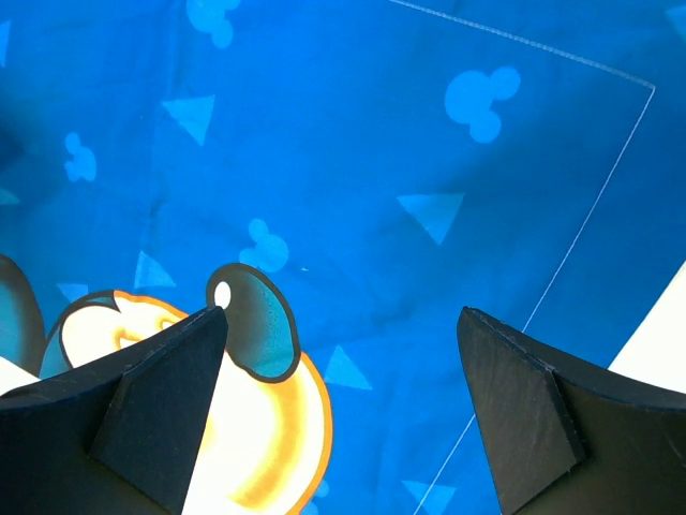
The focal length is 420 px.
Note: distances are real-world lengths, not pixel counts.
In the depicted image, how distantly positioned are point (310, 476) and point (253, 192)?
0.21 m

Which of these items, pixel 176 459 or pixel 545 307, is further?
pixel 545 307

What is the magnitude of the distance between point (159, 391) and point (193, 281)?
0.20 meters

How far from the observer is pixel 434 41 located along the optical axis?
20.0 centimetres

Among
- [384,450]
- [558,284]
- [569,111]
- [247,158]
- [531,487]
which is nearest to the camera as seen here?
[531,487]

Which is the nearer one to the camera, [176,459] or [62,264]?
[176,459]

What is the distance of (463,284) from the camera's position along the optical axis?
22.8cm

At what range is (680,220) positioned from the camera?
18.6 cm

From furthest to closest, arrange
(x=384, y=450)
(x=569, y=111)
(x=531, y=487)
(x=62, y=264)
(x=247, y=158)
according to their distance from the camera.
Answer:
(x=62, y=264), (x=384, y=450), (x=247, y=158), (x=569, y=111), (x=531, y=487)

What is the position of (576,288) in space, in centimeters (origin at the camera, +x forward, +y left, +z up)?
(20.9, -11.8, -1.6)

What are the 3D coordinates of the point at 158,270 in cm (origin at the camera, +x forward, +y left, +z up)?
(29.9, 12.9, -1.1)

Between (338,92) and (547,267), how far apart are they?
5.50 inches

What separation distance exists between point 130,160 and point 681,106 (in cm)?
30.2

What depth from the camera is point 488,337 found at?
4.59 inches

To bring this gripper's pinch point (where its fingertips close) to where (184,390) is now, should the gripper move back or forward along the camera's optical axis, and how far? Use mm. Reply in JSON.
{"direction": "back", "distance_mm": 36}

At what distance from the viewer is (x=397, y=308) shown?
0.802ft

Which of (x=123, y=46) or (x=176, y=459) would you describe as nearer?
(x=176, y=459)

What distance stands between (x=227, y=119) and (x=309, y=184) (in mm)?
63

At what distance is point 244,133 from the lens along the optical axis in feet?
0.81

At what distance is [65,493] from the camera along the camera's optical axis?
0.224 ft

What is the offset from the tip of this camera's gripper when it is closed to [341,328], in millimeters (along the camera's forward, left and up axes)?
(112, -1, -24)

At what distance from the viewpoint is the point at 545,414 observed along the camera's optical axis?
84 mm

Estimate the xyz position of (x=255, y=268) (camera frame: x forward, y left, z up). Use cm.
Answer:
(27.0, 5.3, -0.8)

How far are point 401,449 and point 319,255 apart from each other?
0.445 ft

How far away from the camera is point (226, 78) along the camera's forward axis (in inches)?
9.51

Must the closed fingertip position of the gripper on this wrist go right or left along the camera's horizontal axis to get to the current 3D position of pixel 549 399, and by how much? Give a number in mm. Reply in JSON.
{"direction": "right", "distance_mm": 41}

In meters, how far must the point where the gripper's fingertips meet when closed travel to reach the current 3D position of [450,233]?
0.10
